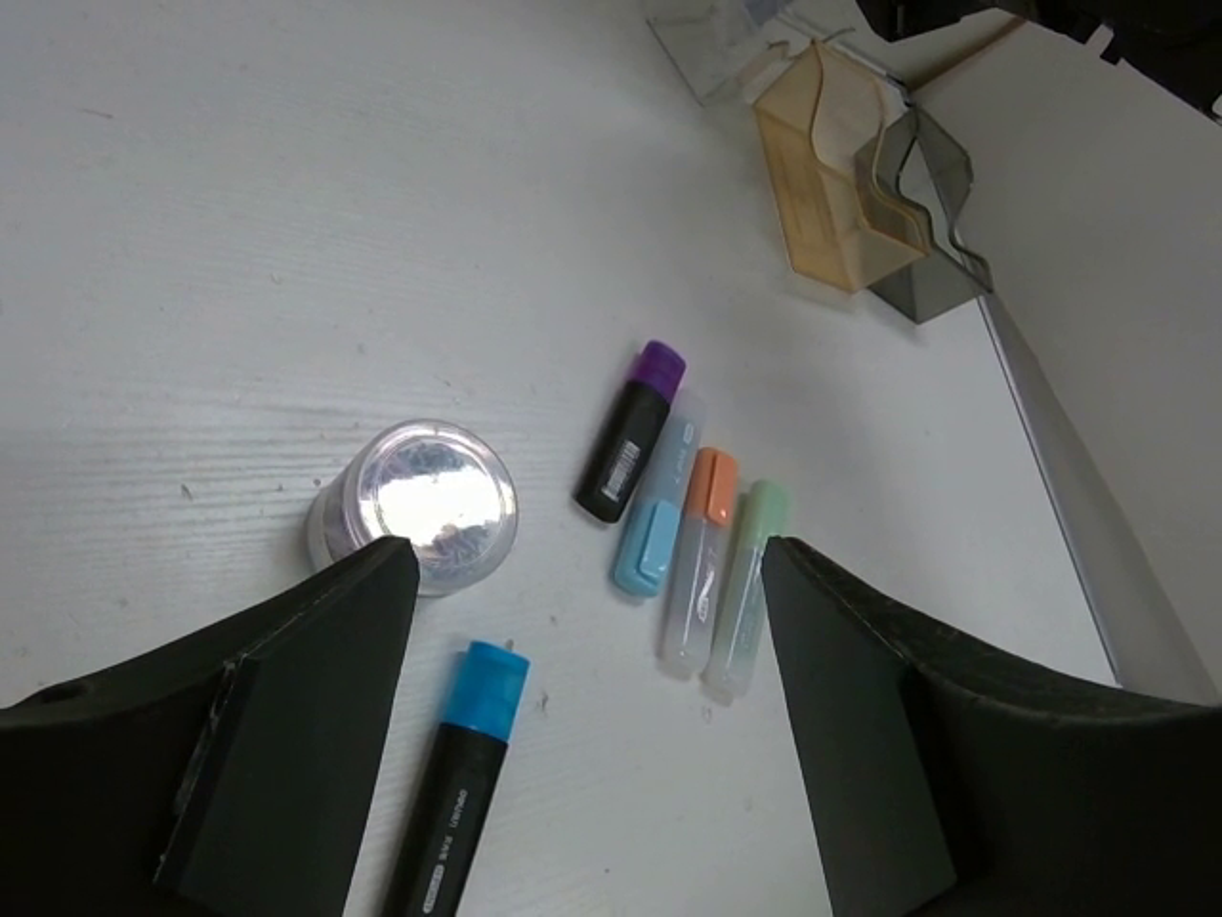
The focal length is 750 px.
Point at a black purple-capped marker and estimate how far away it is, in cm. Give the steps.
Position in the image: (631, 430)
Opposite edges: (606, 421), (655, 443)
Size in pixels = √((655 − 606)² + (443 − 421)²) = 54 px
True size ≈ 2.6 cm
Distance = focal length × true size ÷ size in pixels = 750 × 2.6 ÷ 54 = 36.1 cm
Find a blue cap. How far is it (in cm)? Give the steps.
Position in the image: (489, 692)
Opposite edges: (474, 730), (501, 648)
Size in pixels = √((501 − 474)² + (730 − 648)²) = 86 px
True size ≈ 3.1 cm
Distance = focal length × true size ÷ size in pixels = 750 × 3.1 ÷ 86 = 27.0 cm
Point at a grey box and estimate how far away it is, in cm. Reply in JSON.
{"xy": [936, 239], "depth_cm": 54.8}
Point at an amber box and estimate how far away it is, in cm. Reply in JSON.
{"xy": [831, 190], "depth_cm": 54.7}
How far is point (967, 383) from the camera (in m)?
0.645
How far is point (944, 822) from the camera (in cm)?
6.9
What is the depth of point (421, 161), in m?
0.358
